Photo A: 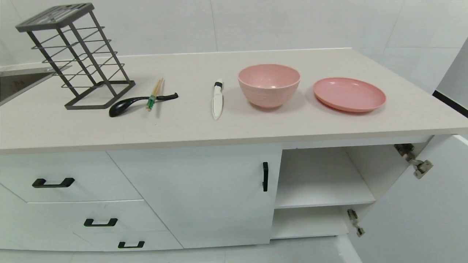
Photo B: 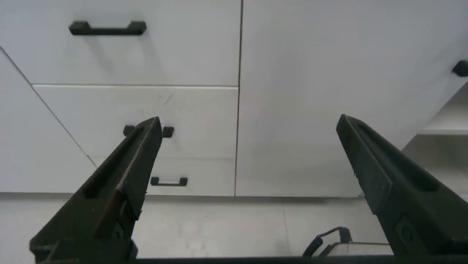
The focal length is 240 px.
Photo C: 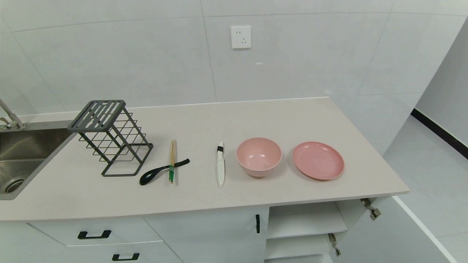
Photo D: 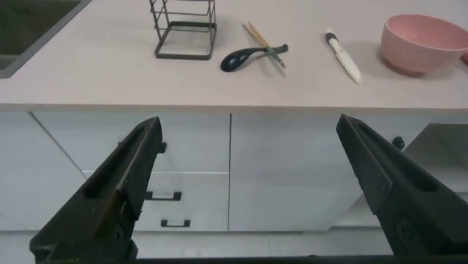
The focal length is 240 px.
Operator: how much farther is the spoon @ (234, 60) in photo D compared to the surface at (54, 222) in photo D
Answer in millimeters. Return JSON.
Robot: {"estimate_mm": 371}
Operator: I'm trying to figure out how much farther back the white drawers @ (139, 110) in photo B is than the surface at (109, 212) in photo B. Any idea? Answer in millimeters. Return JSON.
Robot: {"estimate_mm": 376}
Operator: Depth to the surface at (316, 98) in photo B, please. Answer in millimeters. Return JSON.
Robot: {"estimate_mm": 430}
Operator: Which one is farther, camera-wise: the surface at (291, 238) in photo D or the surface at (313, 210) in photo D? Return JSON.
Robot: {"estimate": "surface at (291, 238) in photo D"}
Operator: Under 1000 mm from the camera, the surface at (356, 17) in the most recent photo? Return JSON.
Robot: {"estimate": true}
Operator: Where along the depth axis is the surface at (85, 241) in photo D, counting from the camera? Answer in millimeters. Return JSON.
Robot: {"estimate_mm": 63}
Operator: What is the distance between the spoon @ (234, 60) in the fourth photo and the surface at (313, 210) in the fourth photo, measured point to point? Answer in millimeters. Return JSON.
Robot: {"estimate_mm": 584}
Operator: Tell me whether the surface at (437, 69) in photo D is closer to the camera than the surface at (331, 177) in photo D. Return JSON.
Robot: {"estimate": true}
